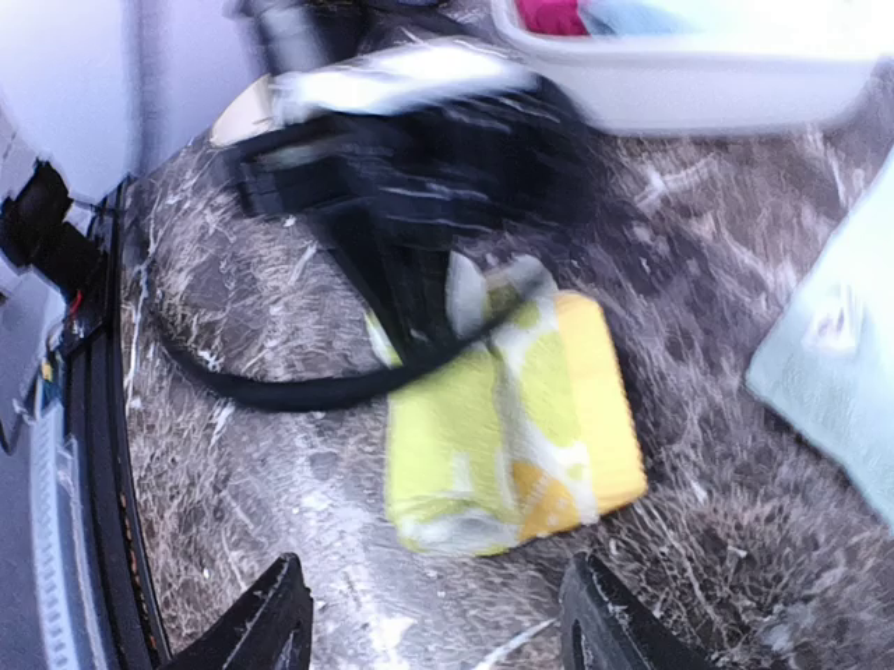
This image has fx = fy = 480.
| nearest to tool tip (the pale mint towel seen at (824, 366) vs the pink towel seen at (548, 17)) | The pale mint towel. |
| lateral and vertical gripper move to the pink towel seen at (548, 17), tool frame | 6.5 cm right; 15.5 cm up. |
